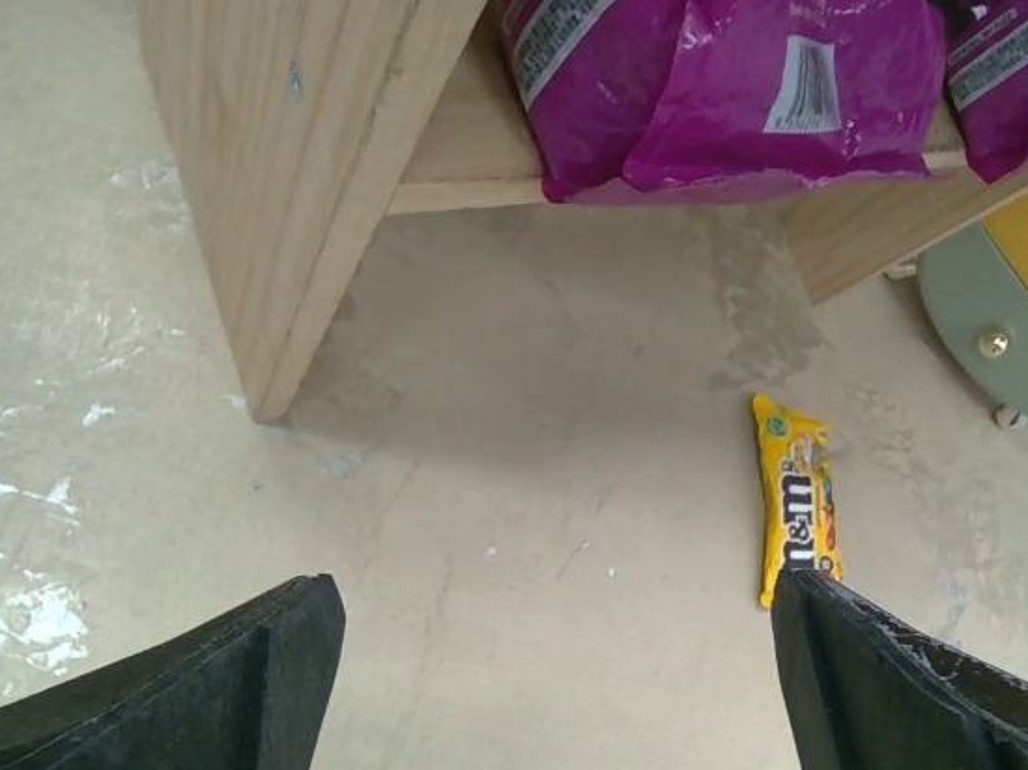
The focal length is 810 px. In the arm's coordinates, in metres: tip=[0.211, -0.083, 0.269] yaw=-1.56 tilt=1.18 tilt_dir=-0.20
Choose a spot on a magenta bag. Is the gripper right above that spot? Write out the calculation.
Magenta bag: at (707, 101)
Going straight down, the gripper lands at: (321, 659)
Offset right in the picture ~ 0.030 m
Offset up in the picture ~ 0.113 m
Picture right, in the arm's axes = (cos(yaw), sin(yaw)) = (cos(-1.56), sin(-1.56)) = (0.011, -1.000)
Picture up, in the arm's axes = (-sin(yaw), cos(yaw)) = (1.000, 0.011)
Move = offset right * picture right + offset up * picture up = 0.030 * (0.011, -1.000) + 0.113 * (1.000, 0.011) = (0.113, -0.029) m
Target = tip + move = (0.211, -0.083) + (0.113, -0.029) = (0.324, -0.112) m
Length of the move = sqrt(0.113**2 + (-0.029)**2) = 0.117 m
Lined up (within 0.02 m)? 0.117 >= 0.02, so no
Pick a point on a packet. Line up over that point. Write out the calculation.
Packet: at (795, 438)
Going straight down, the gripper lands at: (321, 659)
Offset right in the picture ~ 0.275 m
Offset up in the picture ~ 0.145 m
Picture right, in the arm's axes = (cos(yaw), sin(yaw)) = (cos(-1.56), sin(-1.56)) = (0.011, -1.000)
Picture up, in the arm's axes = (-sin(yaw), cos(yaw)) = (1.000, 0.011)
Move = offset right * picture right + offset up * picture up = 0.275 * (0.011, -1.000) + 0.145 * (1.000, 0.011) = (0.148, -0.273) m
Target = tip + move = (0.211, -0.083) + (0.148, -0.273) = (0.359, -0.356) m
Length of the move = sqrt(0.148**2 + (-0.273)**2) = 0.311 m
Already lined up (within 0.02 m)? 0.311 >= 0.02, so no
